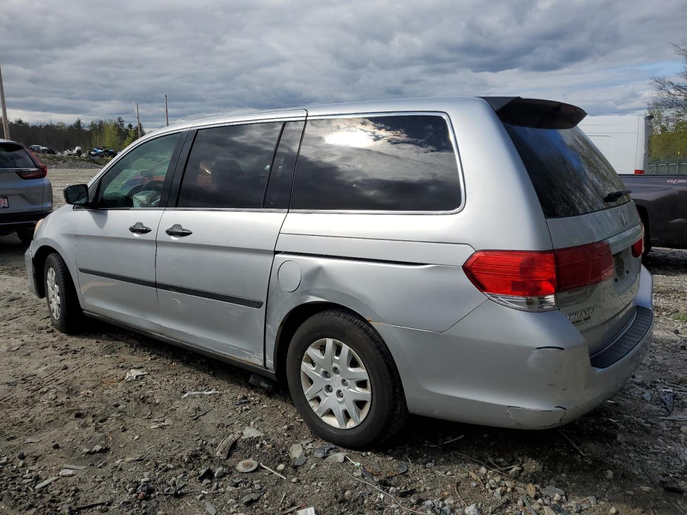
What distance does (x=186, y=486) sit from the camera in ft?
8.96

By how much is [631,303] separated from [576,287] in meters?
0.87

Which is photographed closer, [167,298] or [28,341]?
[167,298]

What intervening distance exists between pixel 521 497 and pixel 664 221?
21.1ft

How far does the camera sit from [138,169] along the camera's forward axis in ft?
14.3

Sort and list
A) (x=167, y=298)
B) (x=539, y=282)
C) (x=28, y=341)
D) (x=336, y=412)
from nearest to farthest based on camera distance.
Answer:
(x=539, y=282) < (x=336, y=412) < (x=167, y=298) < (x=28, y=341)

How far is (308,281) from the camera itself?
2.97 meters

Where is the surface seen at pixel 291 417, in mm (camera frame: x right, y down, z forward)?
(-317, 972, 3439)

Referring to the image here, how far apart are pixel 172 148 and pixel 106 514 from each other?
8.08 feet

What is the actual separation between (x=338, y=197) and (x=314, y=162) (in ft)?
1.02

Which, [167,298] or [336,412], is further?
[167,298]

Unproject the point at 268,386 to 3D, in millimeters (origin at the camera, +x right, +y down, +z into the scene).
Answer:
(-518, 887, 3896)

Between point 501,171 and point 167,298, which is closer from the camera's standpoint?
point 501,171

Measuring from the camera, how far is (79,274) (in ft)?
15.2

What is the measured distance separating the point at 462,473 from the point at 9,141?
946 centimetres

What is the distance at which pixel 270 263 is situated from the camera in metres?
3.16

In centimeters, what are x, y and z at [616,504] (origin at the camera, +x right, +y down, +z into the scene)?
(125, 113, 259)

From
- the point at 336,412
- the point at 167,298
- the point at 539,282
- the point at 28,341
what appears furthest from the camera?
the point at 28,341

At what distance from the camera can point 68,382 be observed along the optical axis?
13.1 ft

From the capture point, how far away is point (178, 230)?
12.1 ft

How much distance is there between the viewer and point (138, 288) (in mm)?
4066

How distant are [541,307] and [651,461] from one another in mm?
1280

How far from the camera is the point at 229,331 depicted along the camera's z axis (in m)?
3.48
